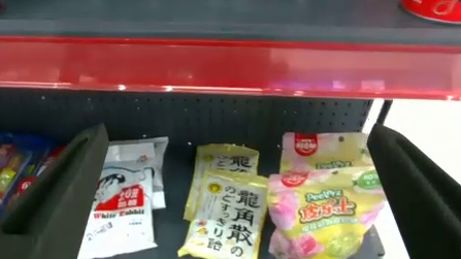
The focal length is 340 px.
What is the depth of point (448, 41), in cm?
24.7
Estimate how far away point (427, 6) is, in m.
0.27
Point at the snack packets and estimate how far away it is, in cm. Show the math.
Position in the image: (227, 220)
Edge pixels: (195, 208), (263, 224)
Span in the image = √((263 − 195)² + (224 − 208)²) = 70 px
Actual span ≈ 12.5 cm
Depth = focal length × actual span ÷ span in the image = 340 × 12.5 ÷ 70 = 60.7 cm
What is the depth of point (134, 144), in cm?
67.7
